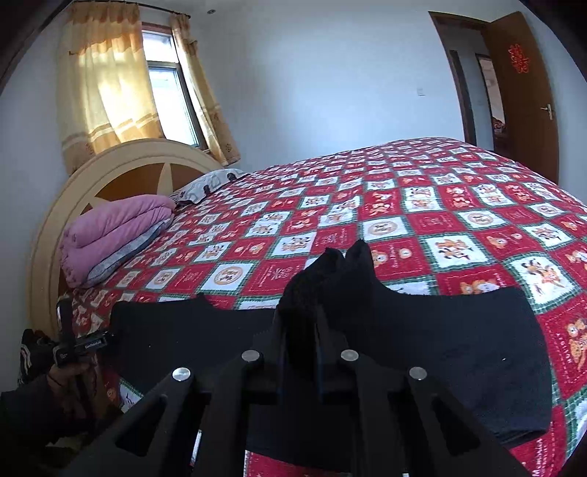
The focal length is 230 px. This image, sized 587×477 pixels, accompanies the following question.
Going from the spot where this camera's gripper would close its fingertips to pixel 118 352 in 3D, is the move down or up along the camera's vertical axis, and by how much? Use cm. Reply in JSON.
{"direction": "down", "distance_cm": 13.1}

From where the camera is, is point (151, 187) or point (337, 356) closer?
point (337, 356)

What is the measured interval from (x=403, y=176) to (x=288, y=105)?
1988 millimetres

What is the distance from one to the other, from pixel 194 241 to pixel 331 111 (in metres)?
2.060

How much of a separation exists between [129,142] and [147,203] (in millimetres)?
612

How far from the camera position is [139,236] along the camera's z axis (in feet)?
2.425

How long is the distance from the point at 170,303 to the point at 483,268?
0.442 m

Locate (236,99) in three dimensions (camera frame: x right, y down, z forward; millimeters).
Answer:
(-655, -1704, 2040)

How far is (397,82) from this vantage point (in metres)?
1.599

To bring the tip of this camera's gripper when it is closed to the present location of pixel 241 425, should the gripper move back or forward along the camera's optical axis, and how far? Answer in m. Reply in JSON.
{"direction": "back", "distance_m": 0.083}

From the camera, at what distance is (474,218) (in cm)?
30.2

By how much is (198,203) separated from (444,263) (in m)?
1.155

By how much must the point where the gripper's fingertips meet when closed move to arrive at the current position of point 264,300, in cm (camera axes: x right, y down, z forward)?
(-4.3, 2.9, 17.1)

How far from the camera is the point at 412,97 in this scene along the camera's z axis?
5.386ft

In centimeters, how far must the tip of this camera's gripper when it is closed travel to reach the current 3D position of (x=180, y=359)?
20.1

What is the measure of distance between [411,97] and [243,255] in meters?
2.355

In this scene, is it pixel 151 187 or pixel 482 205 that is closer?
pixel 482 205

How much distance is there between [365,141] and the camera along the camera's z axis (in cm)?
204.5

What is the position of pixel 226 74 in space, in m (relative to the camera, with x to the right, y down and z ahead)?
(-0.782, -2.008, 1.869)

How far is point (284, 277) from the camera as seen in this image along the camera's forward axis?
0.334 meters

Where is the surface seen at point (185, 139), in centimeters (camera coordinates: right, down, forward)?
(-96.6, -99.2, 164.0)

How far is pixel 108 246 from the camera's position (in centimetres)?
60.3

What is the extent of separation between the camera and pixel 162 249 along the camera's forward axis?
62.7cm

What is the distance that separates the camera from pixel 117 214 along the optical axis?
0.653 m

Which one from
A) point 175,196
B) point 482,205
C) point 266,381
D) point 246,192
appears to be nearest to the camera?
point 266,381

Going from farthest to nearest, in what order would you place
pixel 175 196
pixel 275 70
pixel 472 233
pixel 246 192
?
1. pixel 275 70
2. pixel 175 196
3. pixel 246 192
4. pixel 472 233
